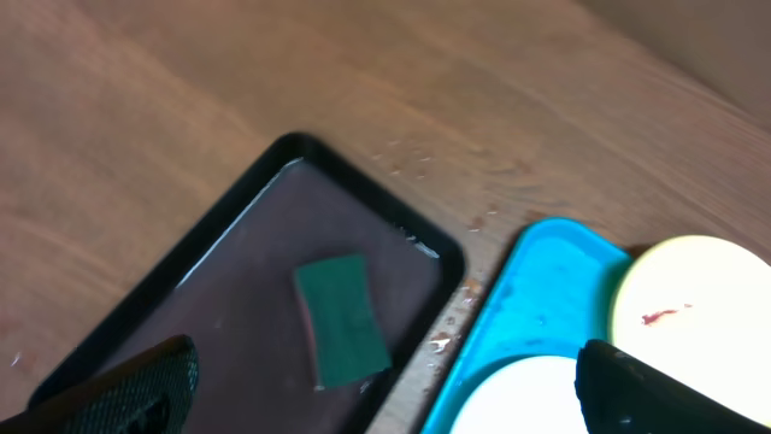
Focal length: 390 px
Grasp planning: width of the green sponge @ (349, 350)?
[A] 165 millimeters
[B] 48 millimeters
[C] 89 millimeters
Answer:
B
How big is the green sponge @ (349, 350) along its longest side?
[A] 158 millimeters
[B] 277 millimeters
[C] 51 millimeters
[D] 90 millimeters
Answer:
D
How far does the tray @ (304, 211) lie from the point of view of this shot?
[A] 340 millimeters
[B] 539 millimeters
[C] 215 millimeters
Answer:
A
